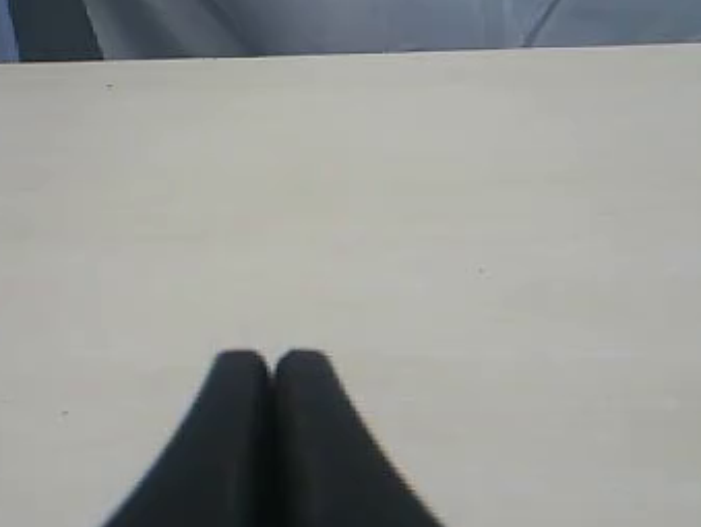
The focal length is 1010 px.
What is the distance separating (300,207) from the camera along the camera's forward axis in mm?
520

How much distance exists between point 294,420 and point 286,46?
0.79 metres

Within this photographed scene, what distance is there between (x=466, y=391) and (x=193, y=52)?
58.0 cm

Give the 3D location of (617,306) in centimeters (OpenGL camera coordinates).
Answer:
(11.1, -1.7, -44.5)

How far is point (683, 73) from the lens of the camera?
0.64 meters

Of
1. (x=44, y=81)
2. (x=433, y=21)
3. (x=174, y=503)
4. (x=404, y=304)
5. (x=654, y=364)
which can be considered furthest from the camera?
(x=433, y=21)

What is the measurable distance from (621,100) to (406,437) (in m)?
0.31

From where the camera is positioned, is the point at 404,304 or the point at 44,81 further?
the point at 44,81

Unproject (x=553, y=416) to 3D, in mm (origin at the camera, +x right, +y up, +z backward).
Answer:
(74, -55, -393)

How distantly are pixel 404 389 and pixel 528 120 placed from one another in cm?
24.1

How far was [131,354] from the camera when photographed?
0.43m

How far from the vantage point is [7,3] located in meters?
0.97

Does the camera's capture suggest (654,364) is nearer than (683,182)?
Yes

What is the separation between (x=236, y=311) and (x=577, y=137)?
0.23 meters

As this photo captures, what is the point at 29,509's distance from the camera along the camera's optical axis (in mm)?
359

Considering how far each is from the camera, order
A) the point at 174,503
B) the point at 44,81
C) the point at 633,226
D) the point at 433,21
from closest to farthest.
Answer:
1. the point at 174,503
2. the point at 633,226
3. the point at 44,81
4. the point at 433,21

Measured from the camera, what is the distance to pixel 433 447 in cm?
38.1

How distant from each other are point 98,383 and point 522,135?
284mm

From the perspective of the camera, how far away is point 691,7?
791mm

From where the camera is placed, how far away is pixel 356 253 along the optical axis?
0.48 m

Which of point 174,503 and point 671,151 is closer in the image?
point 174,503

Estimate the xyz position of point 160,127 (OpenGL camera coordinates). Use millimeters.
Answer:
(-115, 82, -605)

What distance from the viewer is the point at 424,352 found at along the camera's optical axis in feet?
1.39
